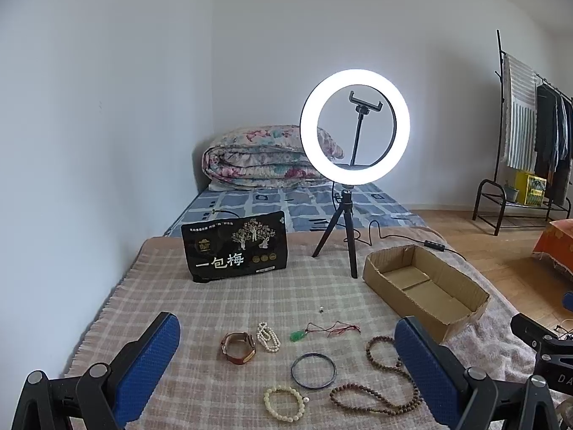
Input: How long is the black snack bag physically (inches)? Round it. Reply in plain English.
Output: 9 inches, roughly.
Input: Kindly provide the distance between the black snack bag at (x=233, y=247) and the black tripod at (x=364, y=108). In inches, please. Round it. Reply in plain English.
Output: Around 16 inches, point to point.
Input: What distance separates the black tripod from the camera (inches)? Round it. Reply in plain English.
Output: Roughly 18 inches from the viewpoint.
